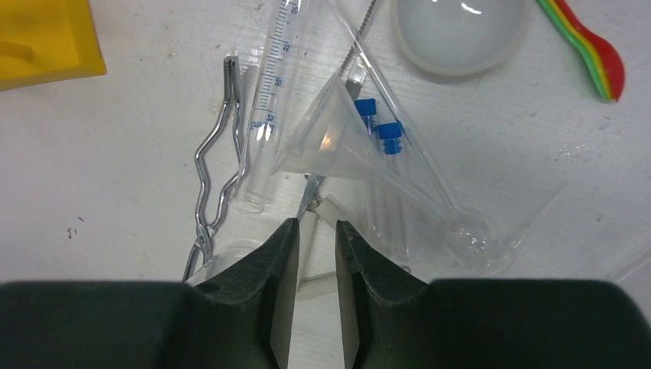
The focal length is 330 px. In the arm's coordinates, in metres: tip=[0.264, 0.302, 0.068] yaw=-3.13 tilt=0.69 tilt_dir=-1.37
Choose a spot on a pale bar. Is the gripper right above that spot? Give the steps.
Pale bar: at (327, 210)
Spot straight below the gripper: (332, 194)
Error right in the picture ≈ -0.003 m
Error up in the picture ≈ -0.010 m
Picture right, in the arm's axes = (cos(yaw), sin(yaw)) = (cos(-3.13), sin(-3.13)) = (-1.000, -0.012)
Picture up, in the arm's axes = (-sin(yaw), cos(yaw)) = (0.012, -1.000)
Move = error right × picture right + error up × picture up = -0.003 × (-1.000, -0.012) + (-0.010) × (0.012, -1.000) = (0.003, 0.010) m
Goal = tip + move = (0.264, 0.302) + (0.003, 0.010) = (0.267, 0.312) m
Distance to move = √(0.003² + 0.010²) = 0.010 m
Lined up (within 0.02 m)? 0.010 < 0.02, so yes
